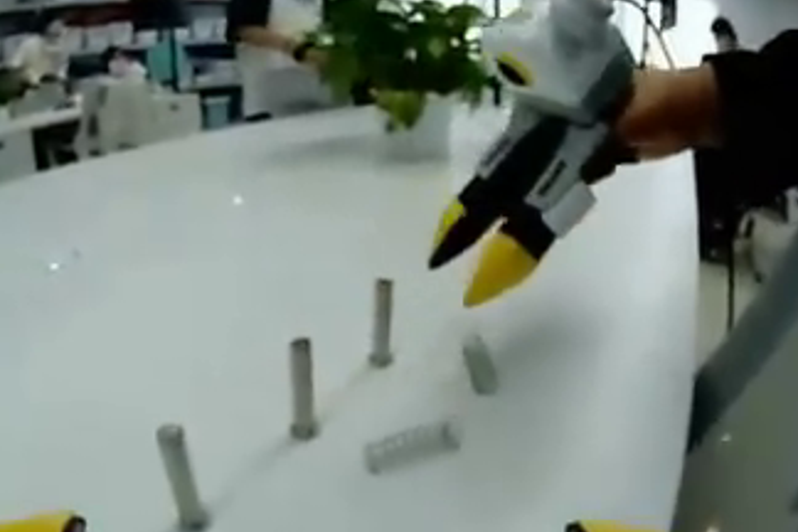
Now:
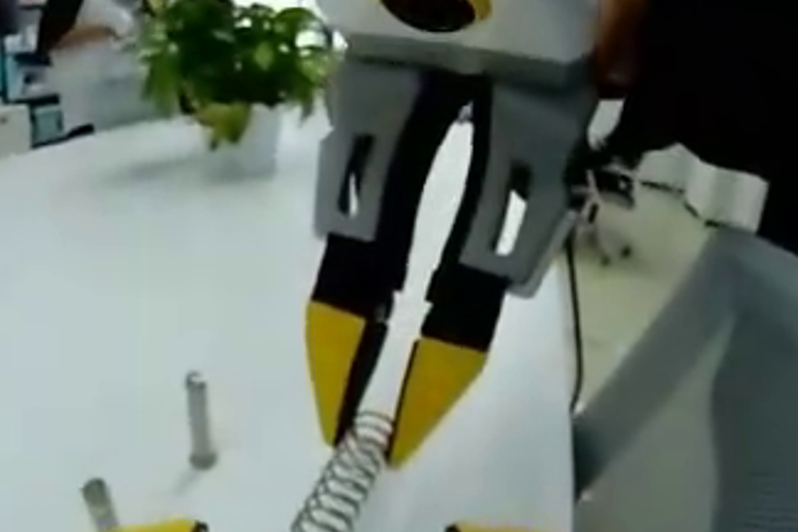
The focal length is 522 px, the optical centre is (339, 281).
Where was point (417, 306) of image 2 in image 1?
[571, 270]
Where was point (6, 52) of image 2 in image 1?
[176, 44]
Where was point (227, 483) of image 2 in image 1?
[398, 381]
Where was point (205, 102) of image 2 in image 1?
[382, 89]
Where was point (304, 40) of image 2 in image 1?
[473, 35]
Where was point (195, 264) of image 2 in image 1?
[375, 225]
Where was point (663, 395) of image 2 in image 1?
[773, 344]
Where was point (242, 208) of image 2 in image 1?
[417, 185]
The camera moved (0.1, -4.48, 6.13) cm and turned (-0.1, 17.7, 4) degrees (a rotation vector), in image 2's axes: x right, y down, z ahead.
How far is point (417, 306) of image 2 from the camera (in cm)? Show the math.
Match in image 1: (571, 270)
Lens distortion: too large to triangulate
Depth by eye ≈ 46.4 cm
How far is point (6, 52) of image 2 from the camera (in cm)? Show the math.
Match in image 1: (176, 44)
Lens distortion: too large to triangulate
Depth by eye ≈ 336.2 cm
